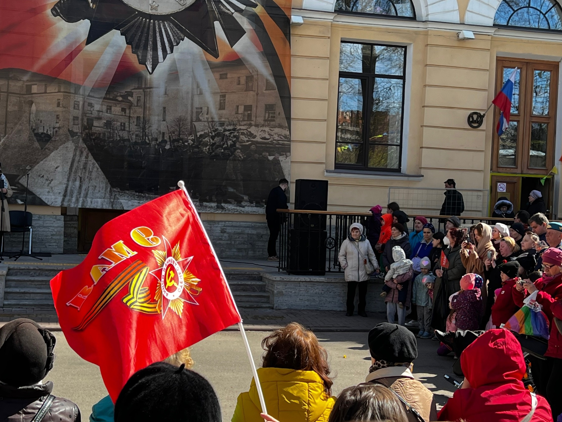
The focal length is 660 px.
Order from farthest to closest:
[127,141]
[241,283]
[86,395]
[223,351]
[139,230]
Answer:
[127,141]
[241,283]
[223,351]
[86,395]
[139,230]

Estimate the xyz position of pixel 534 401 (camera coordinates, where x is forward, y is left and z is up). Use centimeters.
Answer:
(313, -122, -91)

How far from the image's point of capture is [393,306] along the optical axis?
1053 centimetres

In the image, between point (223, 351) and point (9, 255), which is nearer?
point (223, 351)

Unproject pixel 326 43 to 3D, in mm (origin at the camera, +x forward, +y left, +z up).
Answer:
(15512, -1076, 3925)

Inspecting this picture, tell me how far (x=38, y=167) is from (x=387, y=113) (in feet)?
27.3

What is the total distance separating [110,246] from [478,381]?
1.93 metres

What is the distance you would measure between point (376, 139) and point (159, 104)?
544cm

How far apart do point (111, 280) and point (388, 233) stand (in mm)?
9279

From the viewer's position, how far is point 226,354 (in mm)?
8489

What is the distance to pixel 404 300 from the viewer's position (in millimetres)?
10355

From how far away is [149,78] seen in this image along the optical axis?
1443 cm

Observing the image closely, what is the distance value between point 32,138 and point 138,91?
2428mm

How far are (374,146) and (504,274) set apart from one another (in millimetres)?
9034

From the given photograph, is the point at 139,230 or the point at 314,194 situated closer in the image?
the point at 139,230

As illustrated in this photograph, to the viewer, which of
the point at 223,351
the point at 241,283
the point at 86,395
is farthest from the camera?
the point at 241,283

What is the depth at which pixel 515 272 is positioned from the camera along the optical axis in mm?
7715

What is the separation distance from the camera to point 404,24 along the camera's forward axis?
16.0 m

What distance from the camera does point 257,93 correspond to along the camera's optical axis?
590 inches

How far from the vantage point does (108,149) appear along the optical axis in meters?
14.3

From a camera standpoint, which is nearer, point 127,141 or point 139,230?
point 139,230

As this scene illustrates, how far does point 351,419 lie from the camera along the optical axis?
245 cm

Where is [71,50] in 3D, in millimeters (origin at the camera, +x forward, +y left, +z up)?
(14054, 4432, 3388)
